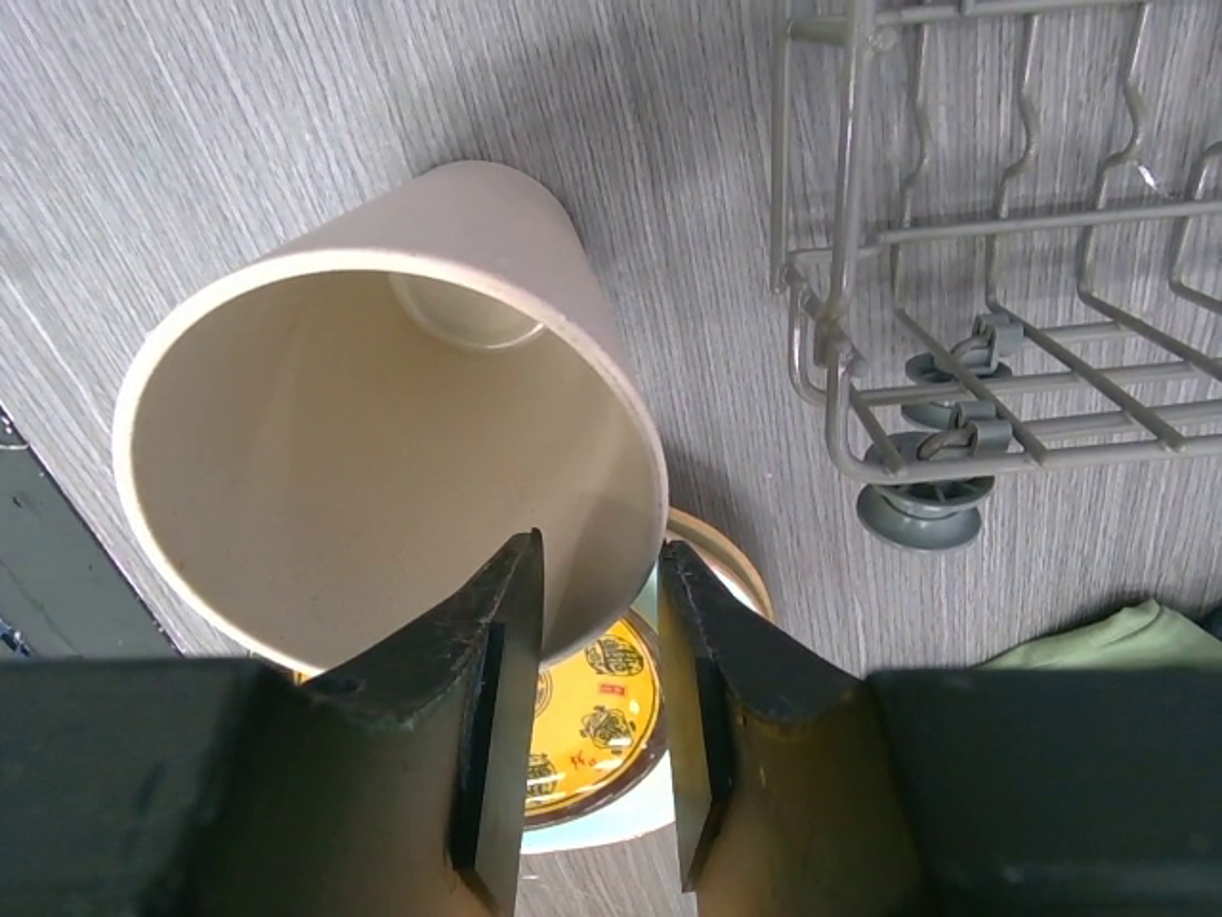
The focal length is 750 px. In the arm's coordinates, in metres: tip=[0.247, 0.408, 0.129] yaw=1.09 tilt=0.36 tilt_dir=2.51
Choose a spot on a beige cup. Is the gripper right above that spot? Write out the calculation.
Beige cup: at (401, 392)
Where the gripper would land: (599, 547)
Error right in the picture ≈ -0.051 m
Error up in the picture ≈ 0.004 m
Picture right, in the arm's axes = (cos(yaw), sin(yaw)) = (cos(1.09), sin(1.09)) = (0.462, 0.887)
Picture up, in the arm's axes = (-sin(yaw), cos(yaw)) = (-0.887, 0.462)
Move = error right · picture right + error up · picture up = -0.051 · (0.462, 0.887) + 0.004 · (-0.887, 0.462) = (-0.027, -0.043) m
New position = tip + move = (0.247, 0.408) + (-0.027, -0.043) = (0.220, 0.365) m
Distance to move = √((-0.027)² + (-0.043)²) = 0.051 m
Lined up (within 0.02 m)? 0.051 ≥ 0.02, so no
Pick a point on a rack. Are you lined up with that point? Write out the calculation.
Rack: at (965, 392)
Where the gripper would land: (599, 547)
Error right in the picture ≈ 0.093 m
Error up in the picture ≈ 0.012 m
Picture right, in the arm's axes = (cos(yaw), sin(yaw)) = (cos(1.09), sin(1.09)) = (0.462, 0.887)
Picture up, in the arm's axes = (-sin(yaw), cos(yaw)) = (-0.887, 0.462)
Move = error right · picture right + error up · picture up = 0.093 · (0.462, 0.887) + 0.012 · (-0.887, 0.462) = (0.032, 0.088) m
New position = tip + move = (0.247, 0.408) + (0.032, 0.088) = (0.279, 0.496) m
Distance to move = √(0.032² + 0.088²) = 0.094 m
Lined up (within 0.02 m)? 0.094 ≥ 0.02, so no
